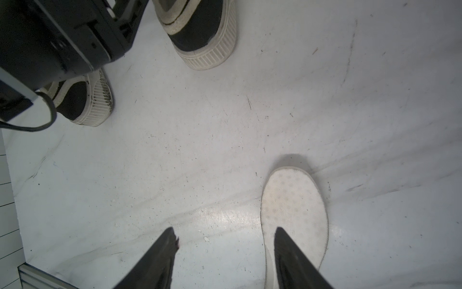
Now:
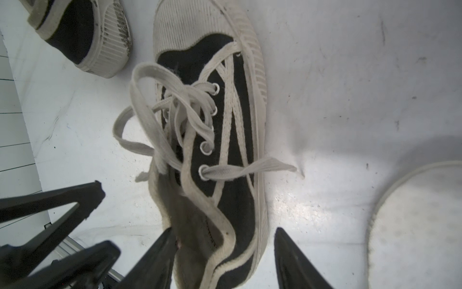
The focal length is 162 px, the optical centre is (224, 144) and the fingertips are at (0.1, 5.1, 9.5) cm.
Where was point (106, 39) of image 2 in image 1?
[95, 103]
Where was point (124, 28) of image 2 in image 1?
[107, 93]
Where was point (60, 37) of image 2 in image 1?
[63, 105]
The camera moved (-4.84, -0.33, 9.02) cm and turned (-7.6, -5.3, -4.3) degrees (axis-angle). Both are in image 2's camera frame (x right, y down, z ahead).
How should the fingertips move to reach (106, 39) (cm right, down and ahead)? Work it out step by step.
In image 1: (95, 103)
Lens distortion: small, but non-square pixels can throw off triangulation
Depth by eye ≈ 18.0 cm
Right of the camera ≈ -13.1 cm
Down from the camera ≈ -10.9 cm
From the fingertips = (right, down, depth) − fingertips = (-13.1, -10.9, 18.0) − (0.1, 5.1, 9.5) = (-13.2, -16.0, 8.5) cm
Between the fingers? no
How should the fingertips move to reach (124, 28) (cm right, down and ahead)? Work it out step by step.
In image 1: (107, 93)
Lens distortion: small
With the camera's turn undone = (107, 93) rotated by (7.6, 5.3, 4.3) degrees = (128, 64)
Shift in y = 64 − 28 = 36 px
Pixels from centre = 64 − 144 = -80 px
Depth = (focal length × move down − pixels from centre × move ahead) / shift = (162 × (-0.33) − (-80) × 9.02) / 36 = (-53.46 − (-721.6)) / 36 = 668.14 / 36 = 18.6 cm
Right of the camera ≈ -11.5 cm
Down from the camera ≈ -12.4 cm
From the fingertips = (right, down, depth) − fingertips = (-11.5, -12.4, 18.6) − (0.1, 5.1, 9.5) = (-11.6, -17.5, 9.1) cm
Between the fingers? no
